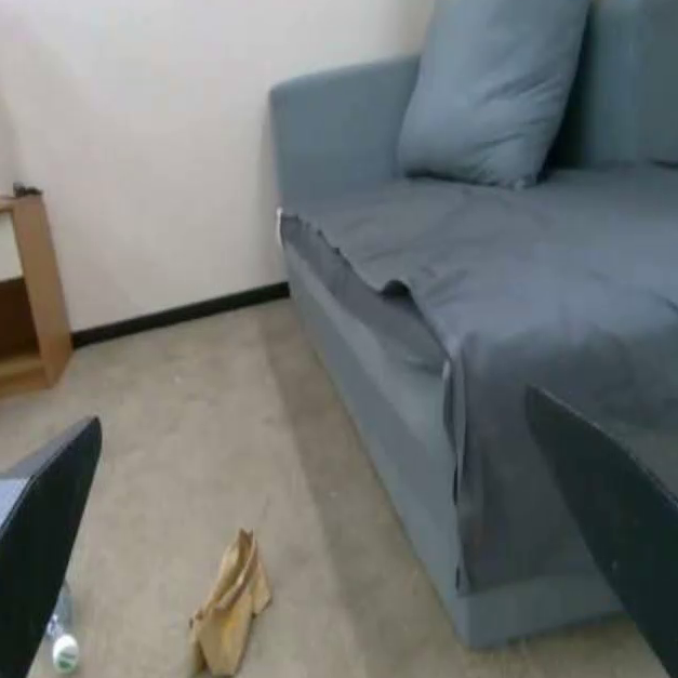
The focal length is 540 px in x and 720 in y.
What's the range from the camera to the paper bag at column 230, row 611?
0.708 m

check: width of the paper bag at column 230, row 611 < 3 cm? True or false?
false

